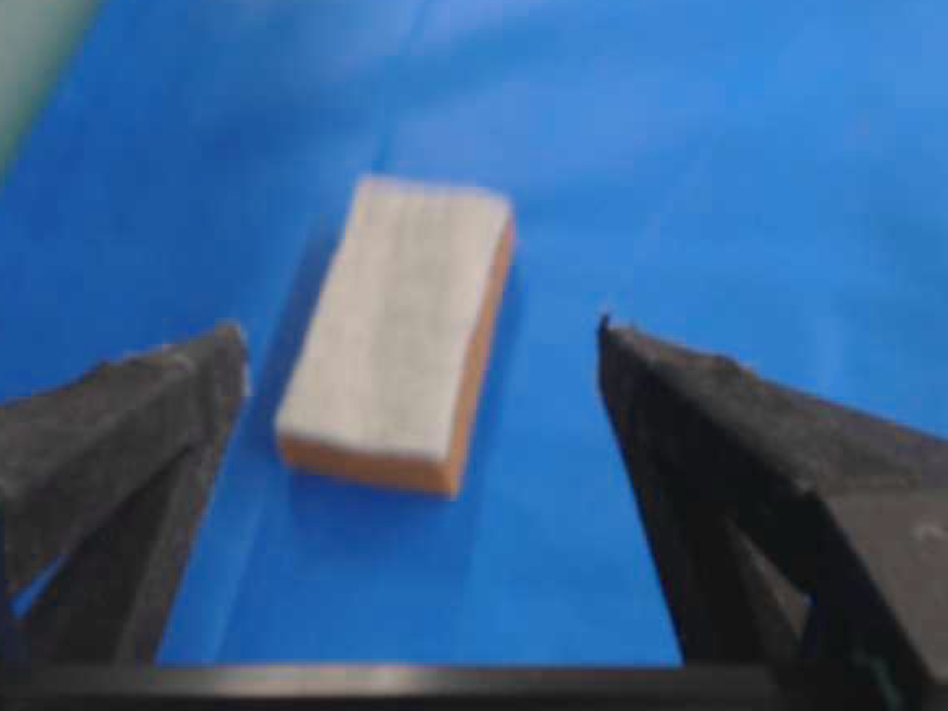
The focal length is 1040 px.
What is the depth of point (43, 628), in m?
0.125
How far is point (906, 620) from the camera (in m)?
0.087
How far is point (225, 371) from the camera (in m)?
0.155
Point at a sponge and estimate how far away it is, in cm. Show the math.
Location: (400, 335)
Edges: (313, 312), (489, 352)
Span in the image = sqrt((489 - 313)^2 + (352 - 312)^2) = 180 px
True span ≈ 6.0 cm
Distance from the camera = focal length * true span / span in the image = 1040 * 6.0 / 180 = 34.7 cm
